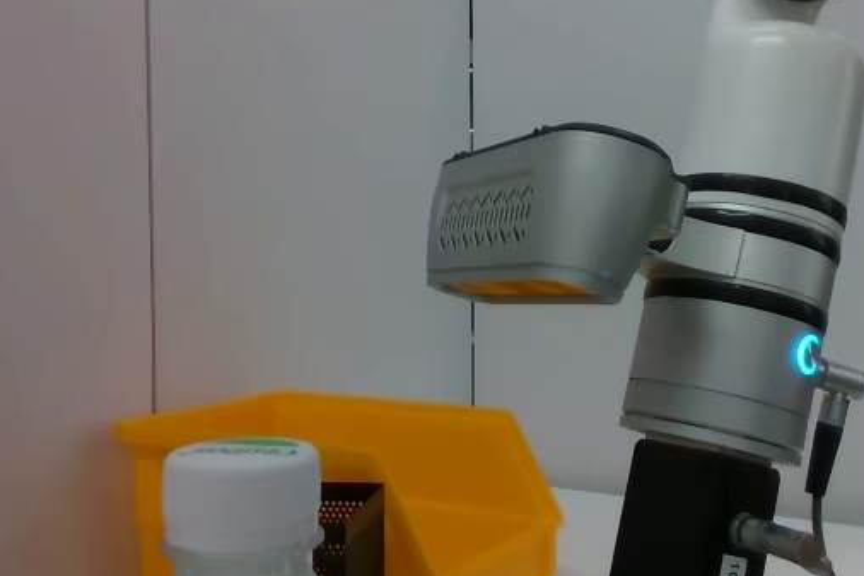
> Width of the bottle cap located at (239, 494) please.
Approx. 31 millimetres.
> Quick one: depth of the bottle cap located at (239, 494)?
Approx. 201 millimetres.
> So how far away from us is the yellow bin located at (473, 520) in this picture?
Approx. 617 millimetres.
